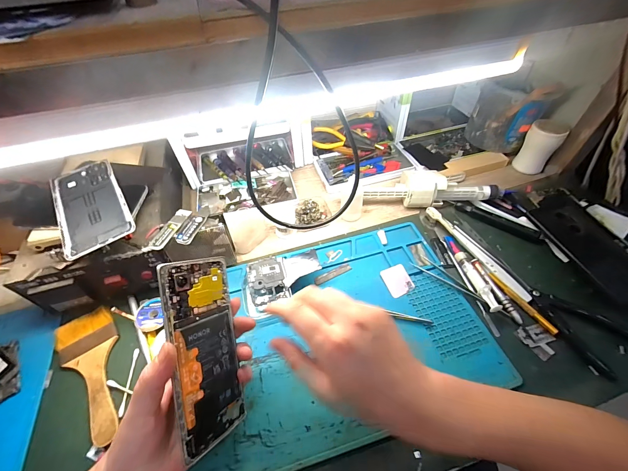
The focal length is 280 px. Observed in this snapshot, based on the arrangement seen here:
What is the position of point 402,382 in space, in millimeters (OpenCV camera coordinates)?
(67, 111, 210)

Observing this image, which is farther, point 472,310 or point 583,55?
point 583,55

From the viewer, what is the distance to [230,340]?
0.912 ft

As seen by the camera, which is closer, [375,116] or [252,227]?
[252,227]

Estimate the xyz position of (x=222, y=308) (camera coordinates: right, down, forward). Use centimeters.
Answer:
(-9.0, 7.3, 27.7)

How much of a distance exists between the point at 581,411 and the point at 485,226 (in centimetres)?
27.3

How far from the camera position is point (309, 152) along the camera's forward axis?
555 millimetres

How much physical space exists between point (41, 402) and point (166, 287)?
0.248 m

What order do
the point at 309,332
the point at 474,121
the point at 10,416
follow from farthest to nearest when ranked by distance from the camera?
1. the point at 474,121
2. the point at 10,416
3. the point at 309,332

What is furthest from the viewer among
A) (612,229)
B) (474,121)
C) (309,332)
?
(474,121)

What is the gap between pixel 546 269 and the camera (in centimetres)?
40.8

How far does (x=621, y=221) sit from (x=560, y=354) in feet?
0.904

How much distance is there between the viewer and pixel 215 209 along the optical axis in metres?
0.494

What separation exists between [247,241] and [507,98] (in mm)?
497

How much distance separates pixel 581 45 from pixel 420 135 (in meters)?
0.276

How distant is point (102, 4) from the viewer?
0.202 m

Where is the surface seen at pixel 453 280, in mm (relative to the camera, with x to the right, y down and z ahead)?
(190, 62, 383)

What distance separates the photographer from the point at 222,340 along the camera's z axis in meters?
0.269

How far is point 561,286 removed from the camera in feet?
1.303

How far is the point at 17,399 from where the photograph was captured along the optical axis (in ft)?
1.022

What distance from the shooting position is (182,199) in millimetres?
509

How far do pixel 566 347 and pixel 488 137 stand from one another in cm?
38.2

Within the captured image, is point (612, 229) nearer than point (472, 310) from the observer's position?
No
